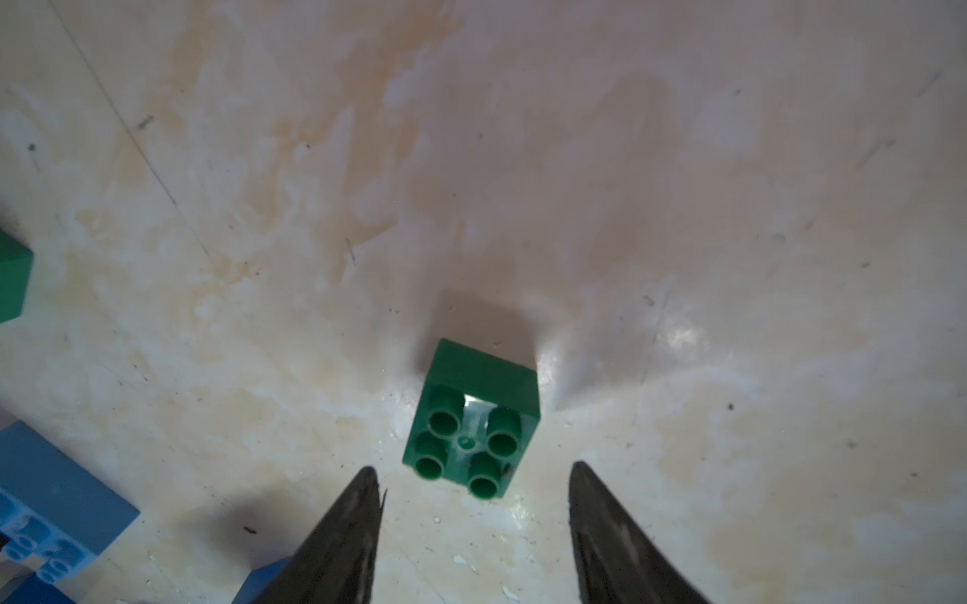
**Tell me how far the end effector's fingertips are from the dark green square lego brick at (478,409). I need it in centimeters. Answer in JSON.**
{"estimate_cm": 2.1}

